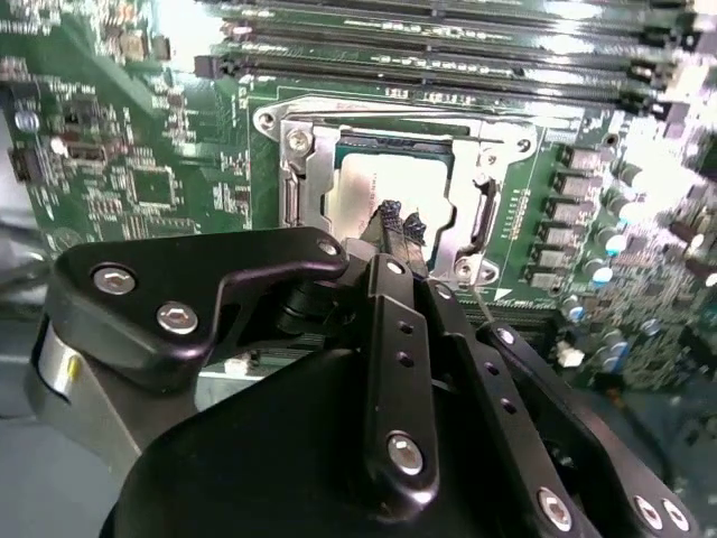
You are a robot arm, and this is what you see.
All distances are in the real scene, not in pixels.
Q1. Can you measure point (622, 160) to point (659, 27)?
A1. 4.5 cm

Q2. Check if point (622, 160) is closer to camera than point (497, 293). Return a boolean.
A2. True

Q3. I want to know how far point (159, 150) is from the camera.
A3. 16.6 cm

Q4. Quick check: how far is point (159, 150) from point (497, 293)?
A4. 15.0 cm

Q5. Depth of point (699, 279) from the viewer?
A5. 19.2 cm

Q6. please estimate depth for point (659, 27)
A6. 13.9 cm

Q7. What's the z-distance of point (136, 386) from the camera?
A7. 7.0 cm

